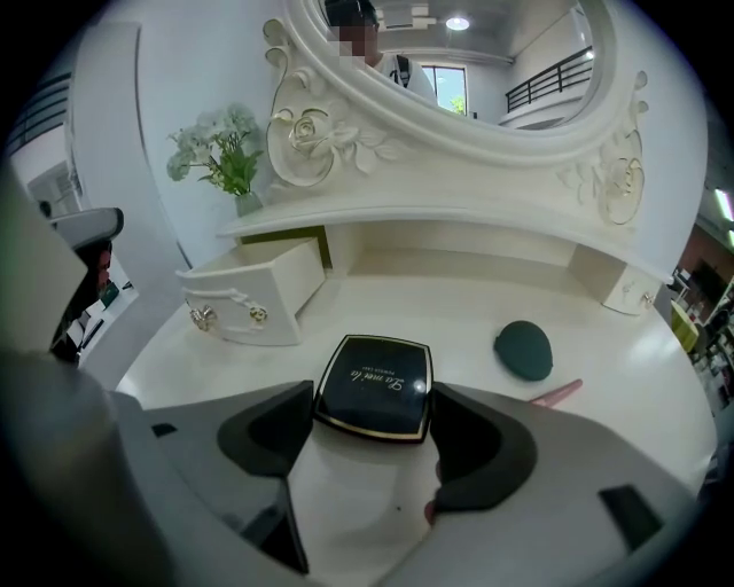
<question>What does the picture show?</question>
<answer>A gripper holds a black compact with gold trim over a white vanity table with an ornate mirror, an open drawer and a vase of flowers.</answer>
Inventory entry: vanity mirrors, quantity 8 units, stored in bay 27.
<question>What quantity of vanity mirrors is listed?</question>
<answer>The listed quantity is 8 units.</answer>
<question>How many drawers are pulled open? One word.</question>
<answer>One</answer>
<question>Quick one: depth of the green sponge at <523, 350> in cm? Answer in a sentence.</question>
<answer>Along the camera's viewing axis, the green sponge at <523, 350> is 10.9 centimetres out.</answer>
<question>Please estimate how far the spot at pixel <311, 260> lies from the drawer at <247, 300>. (Unit: cm) Answer in a sentence.</question>
<answer>The drawer at <247, 300> lies at a distance from the spot at pixel <311, 260> of about 8.6 centimetres.</answer>
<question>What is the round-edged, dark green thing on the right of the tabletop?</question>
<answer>Probably a makeup sponge or puff</answer>
